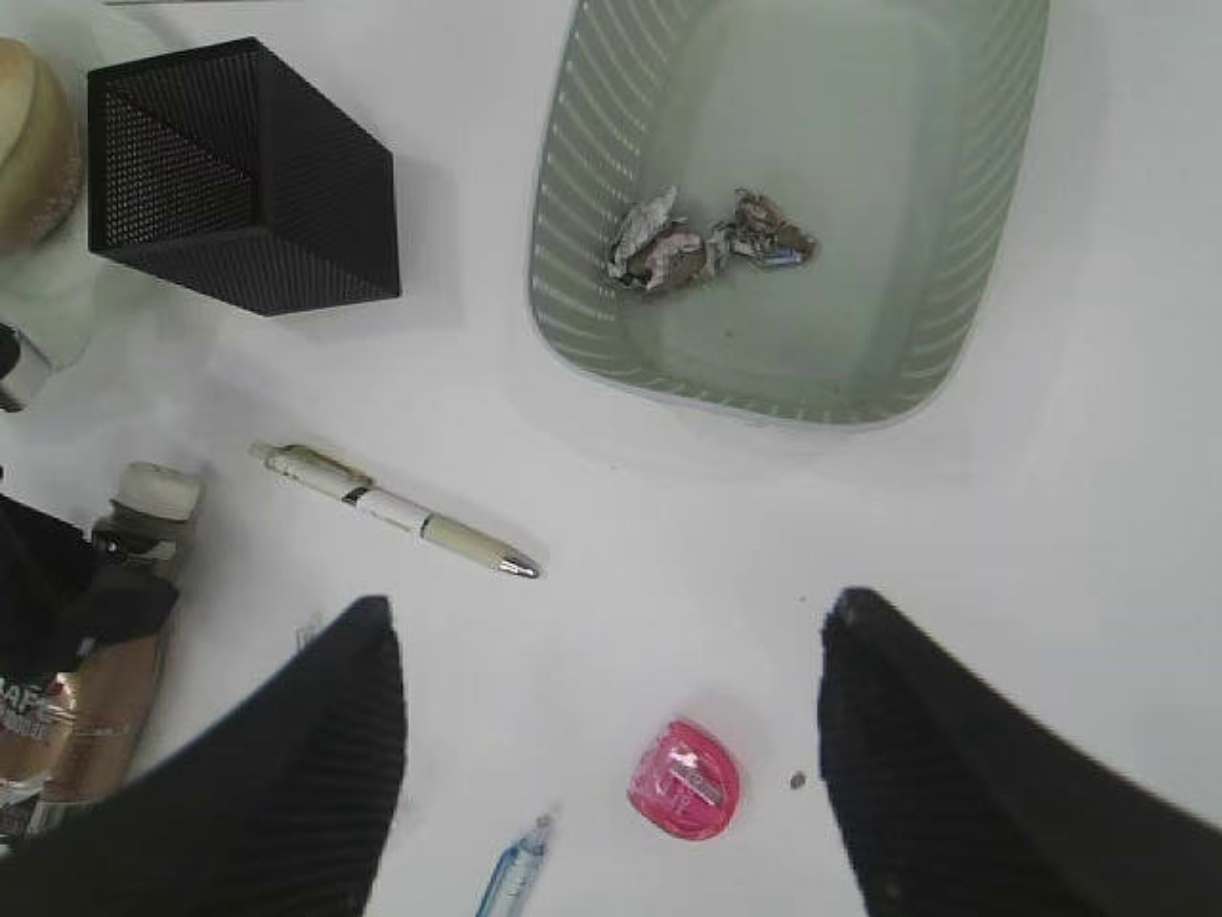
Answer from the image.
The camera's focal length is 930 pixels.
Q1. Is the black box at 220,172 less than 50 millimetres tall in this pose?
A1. no

